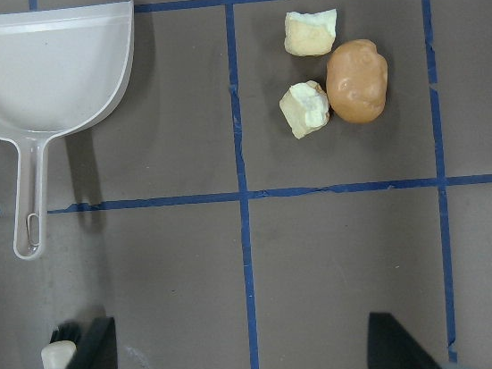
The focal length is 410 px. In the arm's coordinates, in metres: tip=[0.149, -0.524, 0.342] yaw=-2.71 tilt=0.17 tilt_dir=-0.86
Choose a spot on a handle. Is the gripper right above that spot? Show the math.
Handle: at (32, 150)
Going straight down, the gripper lands at: (232, 241)
Error right in the image ≈ -0.218 m
Error up in the image ≈ 0.108 m
Image right, in the arm's axes = (cos(yaw), sin(yaw)) = (cos(-2.71), sin(-2.71)) = (-0.908, -0.418)
Image up, in the arm's axes = (-sin(yaw), cos(yaw)) = (0.418, -0.908)
Move = error right × image right + error up × image up = -0.218 × (-0.908, -0.418) + 0.108 × (0.418, -0.908) = (0.243, -0.007) m
Goal = tip + move = (0.149, -0.524) + (0.243, -0.007) = (0.392, -0.531) m
Distance to move = √(0.243² + (-0.007)²) = 0.243 m
Lined up (within 0.02 m)? 0.243 ≥ 0.02, so no
